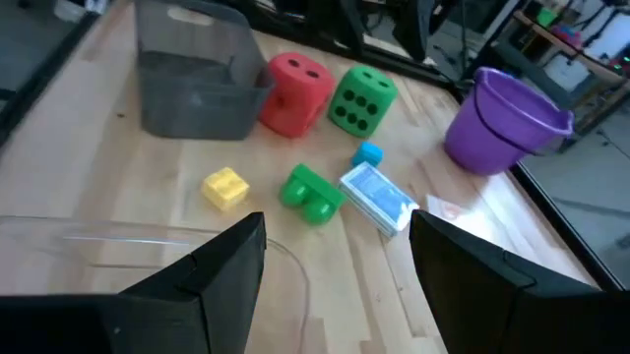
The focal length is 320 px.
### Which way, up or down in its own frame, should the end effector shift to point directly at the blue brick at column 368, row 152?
It's down in the gripper's frame.

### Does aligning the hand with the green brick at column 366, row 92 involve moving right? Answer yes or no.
Yes.

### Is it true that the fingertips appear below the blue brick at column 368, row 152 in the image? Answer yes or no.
Yes.

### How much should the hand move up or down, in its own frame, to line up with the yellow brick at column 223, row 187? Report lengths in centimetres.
The gripper should go 6.4 cm down.

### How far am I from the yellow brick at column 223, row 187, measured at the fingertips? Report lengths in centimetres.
21.9 cm from the fingertips.

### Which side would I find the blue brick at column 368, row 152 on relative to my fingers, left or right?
I'd say right.

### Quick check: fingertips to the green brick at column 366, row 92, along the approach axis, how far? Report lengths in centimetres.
About 36.2 cm.

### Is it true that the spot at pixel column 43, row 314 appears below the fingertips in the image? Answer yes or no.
Yes.

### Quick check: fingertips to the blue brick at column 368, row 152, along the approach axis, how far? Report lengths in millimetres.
Close to 304 mm.

